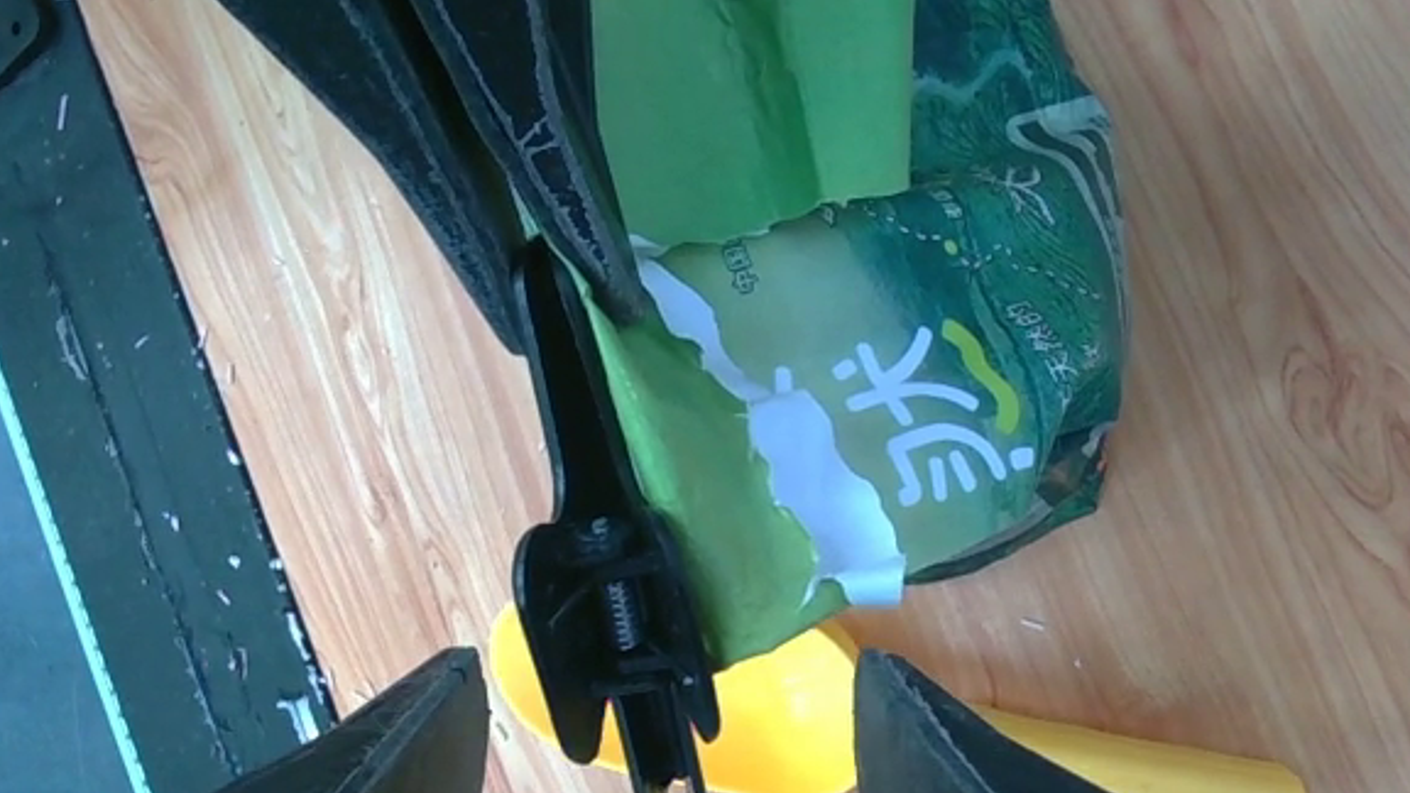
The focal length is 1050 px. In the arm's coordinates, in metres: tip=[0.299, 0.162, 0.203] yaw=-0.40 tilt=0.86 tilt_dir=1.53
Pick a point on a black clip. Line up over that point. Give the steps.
Black clip: at (603, 591)
Going straight down, the gripper lands at: (625, 681)
Gap right in the image ≈ 0.000 m
Gap up in the image ≈ 0.014 m
Image right, in the arm's axes = (cos(yaw), sin(yaw)) = (cos(-0.40), sin(-0.40)) = (0.921, -0.389)
Image up, in the arm's axes = (-sin(yaw), cos(yaw)) = (0.389, 0.921)
Move = gap right × image right + gap up × image up = 0.000 × (0.921, -0.389) + 0.014 × (0.389, 0.921) = (0.005, 0.013) m
Target = tip + move = (0.299, 0.162) + (0.005, 0.013) = (0.304, 0.175) m
Distance to move = √(0.005² + 0.013²) = 0.014 m
Lined up to begin with (within 0.02 m)? 0.014 < 0.02, so yes
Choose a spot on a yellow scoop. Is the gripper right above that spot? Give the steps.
Yellow scoop: at (774, 762)
Going straight down, the gripper lands at: (625, 681)
Gap right in the image ≈ -0.029 m, ignoring height (the point only appears right of the landing spot because of the viewpoint)
Gap up in the image ≈ -0.059 m
Image right, in the arm's axes = (cos(yaw), sin(yaw)) = (cos(-0.40), sin(-0.40)) = (0.921, -0.389)
Image up, in the arm's axes = (-sin(yaw), cos(yaw)) = (0.389, 0.921)
Move = gap right × image right + gap up × image up = -0.029 × (0.921, -0.389) + (-0.059) × (0.389, 0.921) = (-0.050, -0.043) m
Target = tip + move = (0.299, 0.162) + (-0.050, -0.043) = (0.249, 0.119) m
Distance to move = √((-0.050)² + (-0.043)²) = 0.066 m
Lined up (within 0.02 m)? 0.066 ≥ 0.02, so no
